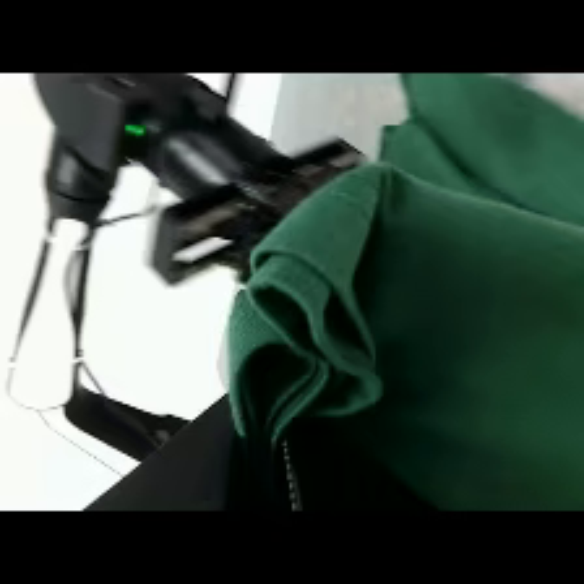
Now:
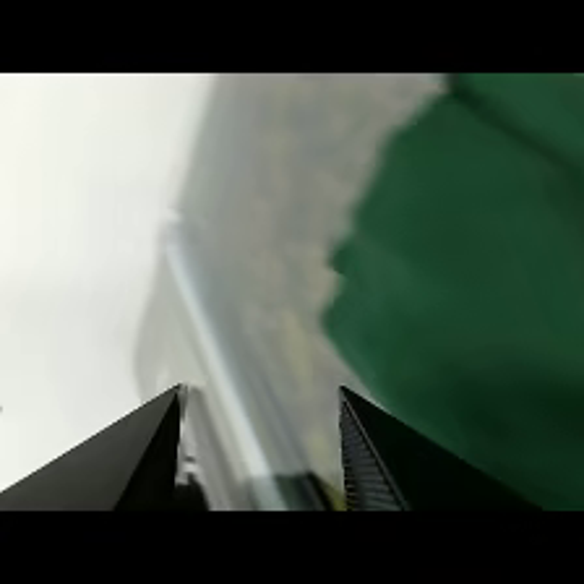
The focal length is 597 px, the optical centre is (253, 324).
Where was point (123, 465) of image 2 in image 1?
on the gripper
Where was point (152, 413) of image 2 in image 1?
on the gripper
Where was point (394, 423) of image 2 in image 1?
on the gripper
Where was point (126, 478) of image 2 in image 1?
on the gripper
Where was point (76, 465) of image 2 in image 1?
on the gripper
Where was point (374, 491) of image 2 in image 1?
on the gripper
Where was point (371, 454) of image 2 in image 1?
on the gripper
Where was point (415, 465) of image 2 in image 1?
on the gripper
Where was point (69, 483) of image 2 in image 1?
on the gripper
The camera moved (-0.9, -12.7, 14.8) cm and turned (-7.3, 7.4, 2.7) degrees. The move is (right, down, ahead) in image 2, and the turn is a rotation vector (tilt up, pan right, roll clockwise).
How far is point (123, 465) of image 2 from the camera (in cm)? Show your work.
Match in image 1: it moves with the camera, so can't triangulate
Estimated depth ~ 11.7 cm
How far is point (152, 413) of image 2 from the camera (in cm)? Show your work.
Match in image 1: it moves with the camera, so can't triangulate
Estimated depth ~ 14.3 cm
